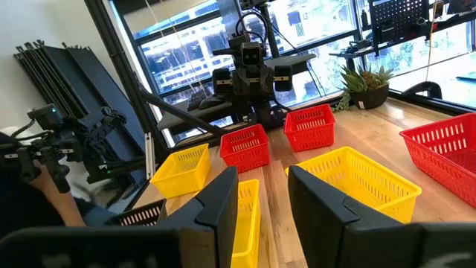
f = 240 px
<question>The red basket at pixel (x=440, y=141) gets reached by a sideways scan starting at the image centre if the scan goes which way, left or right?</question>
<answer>right</answer>
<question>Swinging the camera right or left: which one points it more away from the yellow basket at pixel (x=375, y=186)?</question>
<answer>left</answer>
